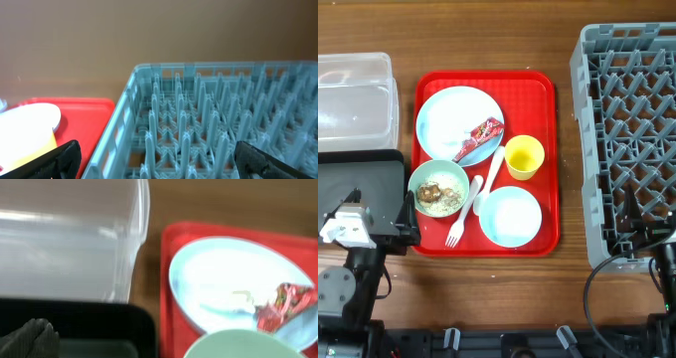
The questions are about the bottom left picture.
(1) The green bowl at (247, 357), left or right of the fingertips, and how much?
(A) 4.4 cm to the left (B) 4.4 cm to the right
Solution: B
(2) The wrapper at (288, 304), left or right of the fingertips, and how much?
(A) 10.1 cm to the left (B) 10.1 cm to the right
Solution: B
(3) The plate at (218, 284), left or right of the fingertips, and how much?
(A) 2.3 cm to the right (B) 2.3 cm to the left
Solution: A
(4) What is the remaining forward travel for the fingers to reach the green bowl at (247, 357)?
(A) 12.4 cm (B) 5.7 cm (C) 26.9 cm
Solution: A
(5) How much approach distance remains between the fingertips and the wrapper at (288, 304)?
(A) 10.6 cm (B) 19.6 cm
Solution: B
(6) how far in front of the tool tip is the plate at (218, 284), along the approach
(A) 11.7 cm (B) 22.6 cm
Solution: B
